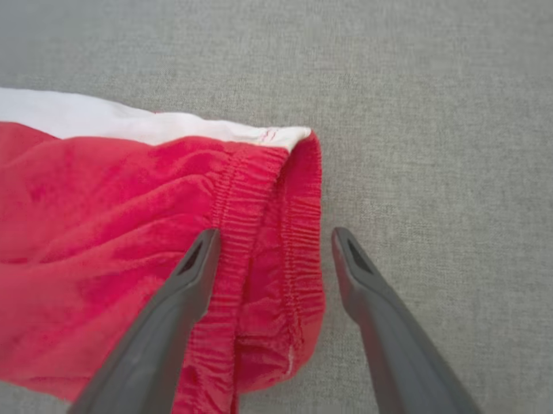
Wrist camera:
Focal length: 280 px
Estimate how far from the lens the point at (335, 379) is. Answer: Estimated at 4.4 inches.
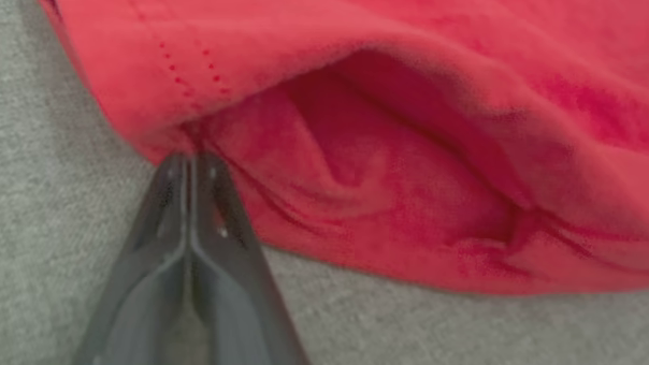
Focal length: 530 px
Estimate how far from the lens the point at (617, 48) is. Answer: Estimated at 6.7 inches.
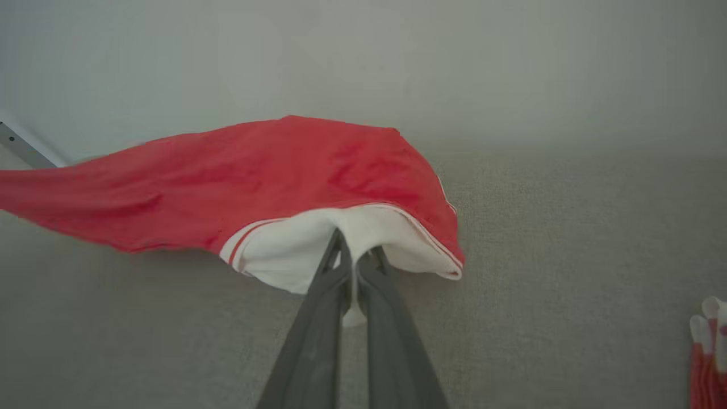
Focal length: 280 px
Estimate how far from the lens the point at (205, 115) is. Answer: Estimated at 20.2 inches.
